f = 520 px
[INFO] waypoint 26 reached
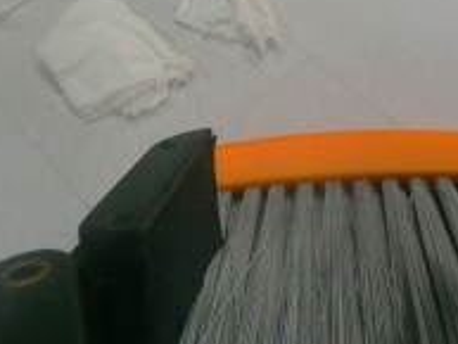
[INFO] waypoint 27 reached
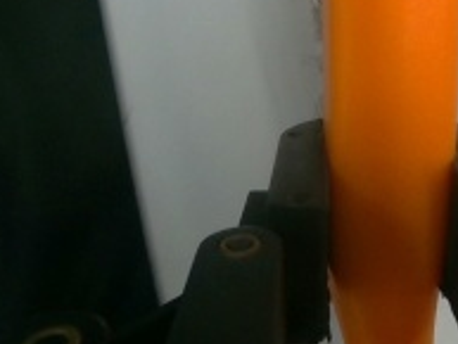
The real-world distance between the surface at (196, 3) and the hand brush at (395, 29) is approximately 15.5 centimetres.
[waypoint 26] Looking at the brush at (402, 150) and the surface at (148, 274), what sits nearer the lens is the surface at (148, 274).
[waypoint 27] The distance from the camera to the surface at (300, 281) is 7.8 centimetres.
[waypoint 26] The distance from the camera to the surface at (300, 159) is 15.1 centimetres.
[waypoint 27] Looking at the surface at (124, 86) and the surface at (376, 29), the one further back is the surface at (124, 86).
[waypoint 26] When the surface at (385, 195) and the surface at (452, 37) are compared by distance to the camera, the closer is the surface at (385, 195).
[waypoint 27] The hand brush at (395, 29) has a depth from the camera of 7.5 centimetres.
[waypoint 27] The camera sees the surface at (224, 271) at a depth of 6.8 centimetres.
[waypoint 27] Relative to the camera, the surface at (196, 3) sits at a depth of 21.7 centimetres.
